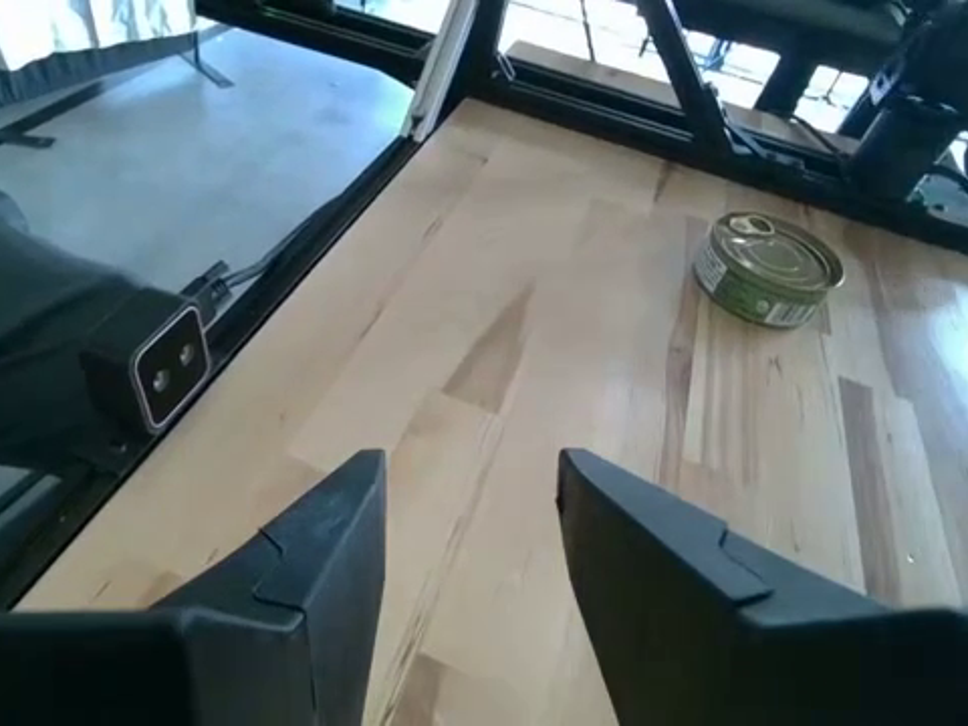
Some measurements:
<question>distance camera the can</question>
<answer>about 40.4cm</answer>
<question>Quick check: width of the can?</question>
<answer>about 7.7cm</answer>
